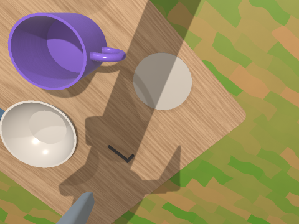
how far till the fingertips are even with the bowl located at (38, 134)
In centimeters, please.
29.3cm
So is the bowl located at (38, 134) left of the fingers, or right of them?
left
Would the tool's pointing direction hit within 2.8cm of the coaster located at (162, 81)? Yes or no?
no
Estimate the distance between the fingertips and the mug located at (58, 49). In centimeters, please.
35.2cm
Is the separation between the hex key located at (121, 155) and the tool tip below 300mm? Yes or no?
no
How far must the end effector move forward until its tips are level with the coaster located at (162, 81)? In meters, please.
0.297m
